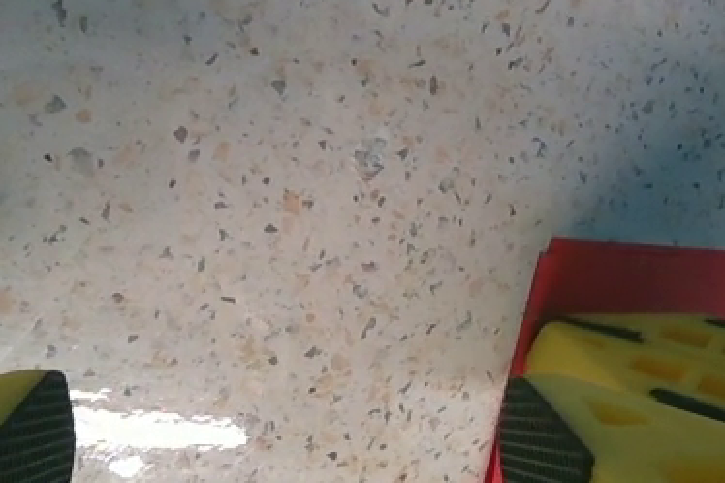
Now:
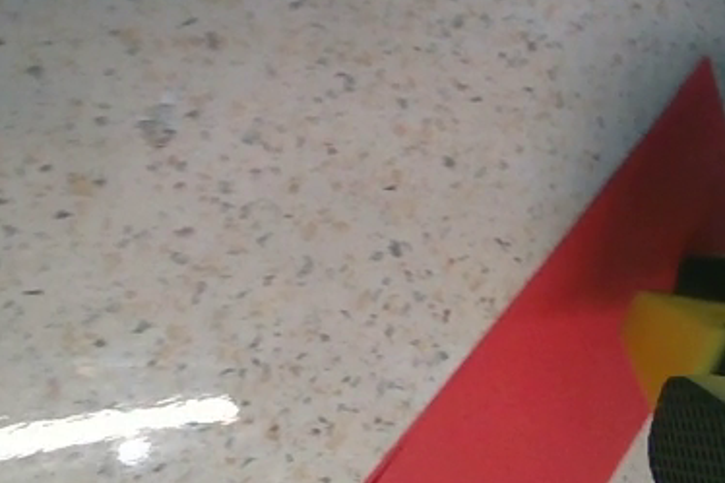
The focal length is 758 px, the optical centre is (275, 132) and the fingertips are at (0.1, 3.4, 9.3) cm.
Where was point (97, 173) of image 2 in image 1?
[308, 194]
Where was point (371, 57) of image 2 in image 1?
[565, 127]
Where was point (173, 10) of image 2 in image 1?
[407, 49]
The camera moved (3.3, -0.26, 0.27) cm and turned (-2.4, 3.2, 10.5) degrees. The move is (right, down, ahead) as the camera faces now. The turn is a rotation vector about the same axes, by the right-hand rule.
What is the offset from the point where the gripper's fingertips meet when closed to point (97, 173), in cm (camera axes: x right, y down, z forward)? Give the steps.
In image 1: (308, 194)
Lens distortion: small
Corrected for the turn = (308, 194) rotated by (2.4, -3.2, -10.5) degrees = (274, 159)
Disparity in x = 274 − 97 = 177 px
Pixels from centre = 274 − 275 = -1 px
Depth = (focal length × move right − pixels from centre × move ahead) / disparity = (758 × 3.3 − (-1) × 0.27) / 177 = (2501.4 − (-0.27)) / 177 = 2501.67 / 177 = 14.1 cm
Right of the camera = (x − centre x) × depth / focal length = (97 − 275) × 14.1 / 758 = -3.3 cm
Down from the camera = (y − centre y) × depth / focal length = (173 − 132) × 14.1 / 758 = 0.8 cm
From the fingertips = (right, down, depth) − fingertips = (-3.3, 0.8, 14.1) − (0.1, 3.4, 9.3) = (-3.4, -2.6, 4.8) cm
Is that point where the fingertips would close? no
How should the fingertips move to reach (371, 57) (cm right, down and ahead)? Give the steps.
In image 1: (565, 127)
Lens distortion: small
Corrected for the turn = (565, 127) rotated by (2.4, -3.2, -10.5) degrees = (510, 48)
Disparity in x = 510 − 371 = 139 px
Pixels from centre = 510 − 275 = 235 px
Depth = (focal length × move right − pixels from centre × move ahead) / disparity = (758 × 3.3 − 235 × 0.27) / 139 = (2501.4 − 63.45) / 139 = 2437.95 / 139 = 17.5 cm
Right of the camera = (x − centre x) × depth / focal length = (371 − 275) × 17.5 / 758 = 2.2 cm
Down from the camera = (y − centre y) × depth / focal length = (57 − 132) × 17.5 / 758 = -1.7 cm
From the fingertips = (right, down, depth) − fingertips = (2.2, -1.7, 17.5) − (0.1, 3.4, 9.3) = (2.1, -5.1, 8.2) cm
Is that point where the fingertips would close? no
